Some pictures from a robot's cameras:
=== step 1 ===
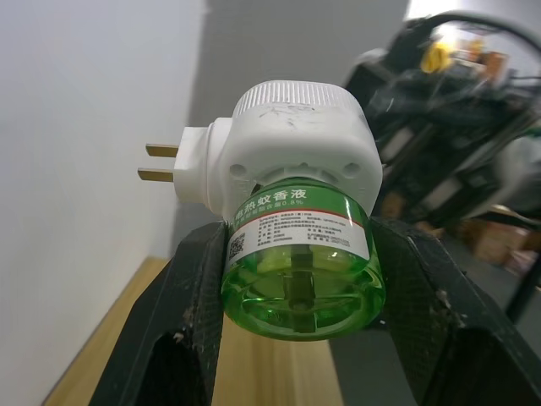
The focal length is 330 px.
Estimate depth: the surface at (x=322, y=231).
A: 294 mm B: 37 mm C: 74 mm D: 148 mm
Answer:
C
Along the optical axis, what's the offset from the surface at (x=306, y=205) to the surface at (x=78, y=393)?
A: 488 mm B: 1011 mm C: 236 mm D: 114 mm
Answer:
C
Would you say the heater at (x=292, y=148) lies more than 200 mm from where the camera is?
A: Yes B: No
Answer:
B
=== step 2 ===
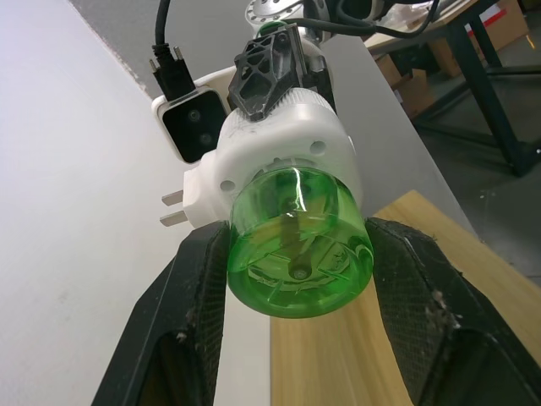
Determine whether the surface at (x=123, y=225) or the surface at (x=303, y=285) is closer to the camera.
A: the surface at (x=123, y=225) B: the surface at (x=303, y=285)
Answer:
B
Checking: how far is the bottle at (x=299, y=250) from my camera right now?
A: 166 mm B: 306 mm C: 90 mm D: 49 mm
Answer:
C
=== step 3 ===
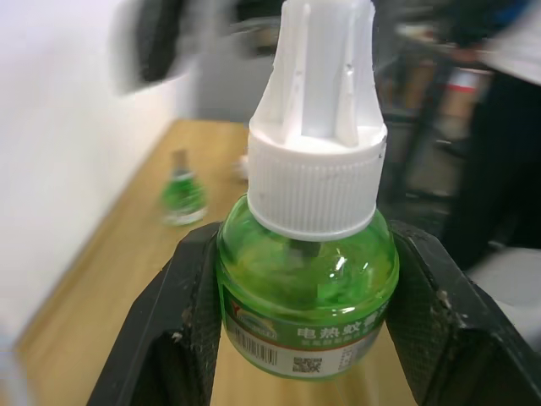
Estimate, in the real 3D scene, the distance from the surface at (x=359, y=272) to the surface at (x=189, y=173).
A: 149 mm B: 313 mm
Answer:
B
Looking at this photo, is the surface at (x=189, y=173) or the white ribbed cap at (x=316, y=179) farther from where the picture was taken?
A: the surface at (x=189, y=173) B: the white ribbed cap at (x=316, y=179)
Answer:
A
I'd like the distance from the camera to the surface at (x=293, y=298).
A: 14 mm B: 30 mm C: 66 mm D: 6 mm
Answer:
C
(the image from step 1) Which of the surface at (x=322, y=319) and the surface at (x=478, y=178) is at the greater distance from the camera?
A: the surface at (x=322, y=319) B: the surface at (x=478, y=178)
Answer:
B
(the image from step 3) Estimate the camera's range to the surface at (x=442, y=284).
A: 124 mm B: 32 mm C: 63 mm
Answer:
C
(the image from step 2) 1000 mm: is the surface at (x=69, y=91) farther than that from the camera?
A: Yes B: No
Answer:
B
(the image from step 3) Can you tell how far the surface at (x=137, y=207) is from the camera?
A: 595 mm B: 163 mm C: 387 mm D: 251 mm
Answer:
C
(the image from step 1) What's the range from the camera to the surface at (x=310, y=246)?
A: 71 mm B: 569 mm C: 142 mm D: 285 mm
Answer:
A
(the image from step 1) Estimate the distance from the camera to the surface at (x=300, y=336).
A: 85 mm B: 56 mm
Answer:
A
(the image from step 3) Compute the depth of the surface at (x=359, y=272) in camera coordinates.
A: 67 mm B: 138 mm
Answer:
A
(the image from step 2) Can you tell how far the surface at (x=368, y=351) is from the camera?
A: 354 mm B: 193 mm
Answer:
A
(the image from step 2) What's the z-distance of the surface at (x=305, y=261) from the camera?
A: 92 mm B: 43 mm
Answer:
A
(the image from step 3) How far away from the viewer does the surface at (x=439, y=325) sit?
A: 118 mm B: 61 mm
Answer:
B
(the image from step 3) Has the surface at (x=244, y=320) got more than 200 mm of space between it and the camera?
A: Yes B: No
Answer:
B
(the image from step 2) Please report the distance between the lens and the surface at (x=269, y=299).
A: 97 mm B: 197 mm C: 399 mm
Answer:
A
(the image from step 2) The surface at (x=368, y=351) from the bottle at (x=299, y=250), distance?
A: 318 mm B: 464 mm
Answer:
A
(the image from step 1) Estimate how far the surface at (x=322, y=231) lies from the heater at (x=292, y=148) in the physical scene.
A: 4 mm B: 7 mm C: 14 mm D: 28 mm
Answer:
D
